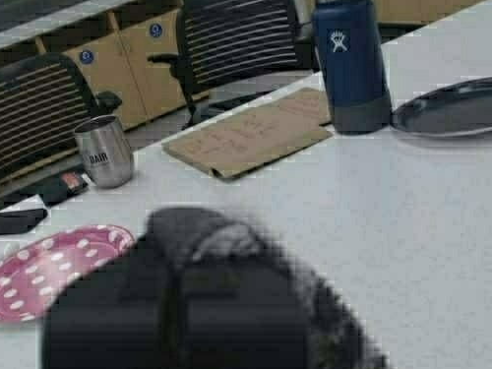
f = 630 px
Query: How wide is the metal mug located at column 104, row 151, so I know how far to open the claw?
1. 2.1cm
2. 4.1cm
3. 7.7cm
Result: 3
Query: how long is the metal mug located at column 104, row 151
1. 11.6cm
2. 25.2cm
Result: 1
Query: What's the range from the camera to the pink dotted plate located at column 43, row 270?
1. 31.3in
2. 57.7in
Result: 1
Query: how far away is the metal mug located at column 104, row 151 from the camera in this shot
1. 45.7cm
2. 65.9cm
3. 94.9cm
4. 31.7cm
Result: 3
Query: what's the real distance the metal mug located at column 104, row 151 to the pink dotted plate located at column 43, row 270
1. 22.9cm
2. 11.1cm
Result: 1
